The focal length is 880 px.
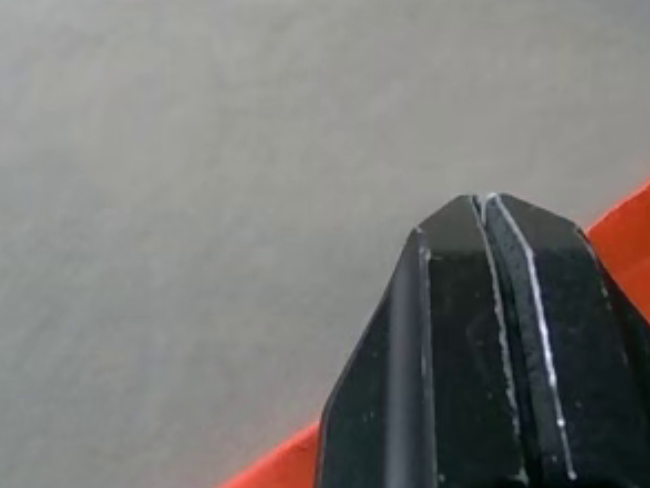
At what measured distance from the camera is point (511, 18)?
11.8 cm

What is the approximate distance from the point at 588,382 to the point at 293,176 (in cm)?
5.5

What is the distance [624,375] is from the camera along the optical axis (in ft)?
0.211

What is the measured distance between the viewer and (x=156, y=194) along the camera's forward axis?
0.110 m

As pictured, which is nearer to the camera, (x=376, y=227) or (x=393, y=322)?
(x=393, y=322)

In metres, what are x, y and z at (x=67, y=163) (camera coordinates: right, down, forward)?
(-0.032, -0.010, 0.113)

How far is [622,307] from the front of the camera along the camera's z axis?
0.244 feet

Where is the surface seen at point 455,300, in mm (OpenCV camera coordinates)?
(11, 5, 73)

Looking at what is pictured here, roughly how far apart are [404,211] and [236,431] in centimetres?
3.2

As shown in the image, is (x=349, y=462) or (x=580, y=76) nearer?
(x=349, y=462)

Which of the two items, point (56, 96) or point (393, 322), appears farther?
point (56, 96)

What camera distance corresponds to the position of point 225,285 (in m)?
0.105

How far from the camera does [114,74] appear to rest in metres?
0.118

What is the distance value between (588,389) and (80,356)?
6.1 cm

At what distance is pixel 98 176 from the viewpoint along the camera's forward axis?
112 mm

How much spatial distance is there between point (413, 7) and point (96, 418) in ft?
0.218

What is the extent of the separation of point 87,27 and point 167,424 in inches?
2.20

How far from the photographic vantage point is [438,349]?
0.067 metres

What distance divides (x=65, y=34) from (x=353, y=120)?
1.64 inches

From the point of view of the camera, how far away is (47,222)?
10.9cm

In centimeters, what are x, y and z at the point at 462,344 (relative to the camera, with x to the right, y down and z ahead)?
(1.1, 0.8, 6.8)
